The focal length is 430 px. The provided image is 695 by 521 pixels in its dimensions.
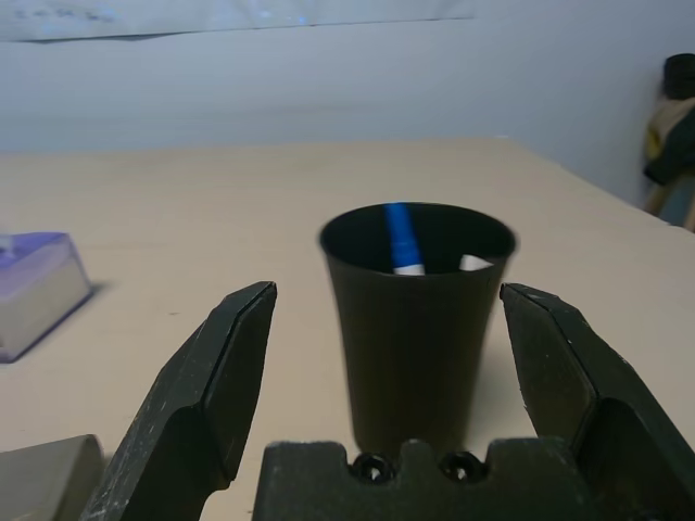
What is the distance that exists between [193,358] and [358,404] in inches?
5.23

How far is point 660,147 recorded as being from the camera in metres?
1.15

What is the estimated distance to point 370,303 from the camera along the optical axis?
0.531 feet

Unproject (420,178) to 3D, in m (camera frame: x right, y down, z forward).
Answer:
(0.127, -0.130, 0.700)

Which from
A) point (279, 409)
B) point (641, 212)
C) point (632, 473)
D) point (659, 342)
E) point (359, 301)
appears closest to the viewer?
point (632, 473)

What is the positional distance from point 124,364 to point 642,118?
63.98 inches

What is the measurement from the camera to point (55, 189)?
2.421ft

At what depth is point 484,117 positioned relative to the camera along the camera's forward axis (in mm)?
1346

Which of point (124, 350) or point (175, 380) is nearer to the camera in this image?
point (175, 380)

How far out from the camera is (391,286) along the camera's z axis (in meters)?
0.15

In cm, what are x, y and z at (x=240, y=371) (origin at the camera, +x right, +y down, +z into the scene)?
(-2.3, 2.6, 9.7)

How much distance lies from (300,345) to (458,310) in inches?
6.42

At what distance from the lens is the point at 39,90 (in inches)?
50.17

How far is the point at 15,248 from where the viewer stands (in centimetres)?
31.0

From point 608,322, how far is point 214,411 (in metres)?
0.32

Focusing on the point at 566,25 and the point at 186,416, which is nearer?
the point at 186,416

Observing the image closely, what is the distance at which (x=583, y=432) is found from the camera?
0.262 ft

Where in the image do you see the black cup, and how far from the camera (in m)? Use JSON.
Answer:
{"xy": [415, 325], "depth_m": 0.162}
